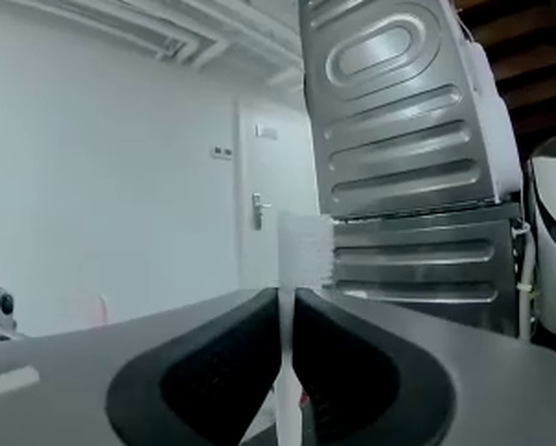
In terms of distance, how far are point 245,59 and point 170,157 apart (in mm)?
1265

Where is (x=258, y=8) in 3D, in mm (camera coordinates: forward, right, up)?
(1631, -158, 1541)

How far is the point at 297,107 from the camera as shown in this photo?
3058 mm

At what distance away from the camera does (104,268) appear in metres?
1.68

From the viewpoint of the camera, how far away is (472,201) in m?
0.54

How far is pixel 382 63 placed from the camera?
0.64 meters

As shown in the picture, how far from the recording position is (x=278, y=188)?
2796 mm

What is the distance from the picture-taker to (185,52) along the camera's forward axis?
1.86 meters

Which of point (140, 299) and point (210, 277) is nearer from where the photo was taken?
point (140, 299)

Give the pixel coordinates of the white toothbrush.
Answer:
[289,422]

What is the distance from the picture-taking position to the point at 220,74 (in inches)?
90.37

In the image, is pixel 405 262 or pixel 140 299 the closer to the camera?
pixel 405 262

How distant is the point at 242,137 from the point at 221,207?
693 mm

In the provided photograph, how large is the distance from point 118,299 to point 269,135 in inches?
77.36

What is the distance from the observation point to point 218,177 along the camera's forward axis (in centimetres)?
230.5

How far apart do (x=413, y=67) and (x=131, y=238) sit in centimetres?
187.6

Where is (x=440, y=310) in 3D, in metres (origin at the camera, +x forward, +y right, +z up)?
(0.611, 0.374, -0.220)

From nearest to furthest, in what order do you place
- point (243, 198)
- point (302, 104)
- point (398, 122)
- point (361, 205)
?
point (398, 122) < point (361, 205) < point (243, 198) < point (302, 104)
